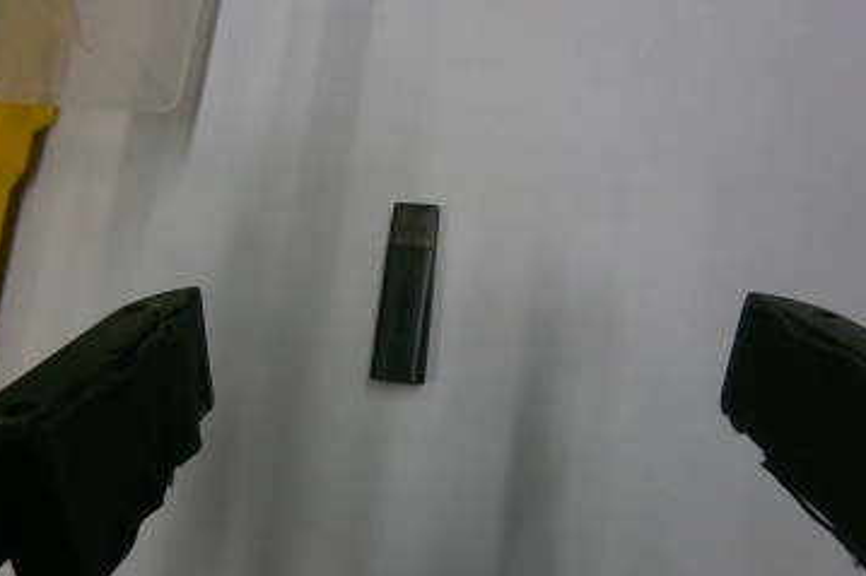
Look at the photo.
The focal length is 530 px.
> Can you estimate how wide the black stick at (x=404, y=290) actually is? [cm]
1.7
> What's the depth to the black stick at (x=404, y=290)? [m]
0.174
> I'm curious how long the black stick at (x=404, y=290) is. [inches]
2.4
